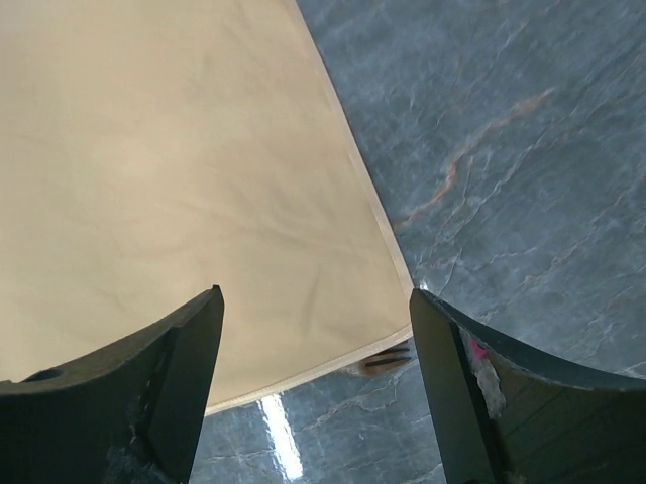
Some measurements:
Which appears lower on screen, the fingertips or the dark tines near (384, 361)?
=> the dark tines near (384, 361)
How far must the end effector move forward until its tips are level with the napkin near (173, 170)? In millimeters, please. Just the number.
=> 185
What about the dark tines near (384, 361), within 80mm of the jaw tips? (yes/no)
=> no
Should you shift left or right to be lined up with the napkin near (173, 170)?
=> left
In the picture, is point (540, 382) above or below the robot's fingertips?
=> below
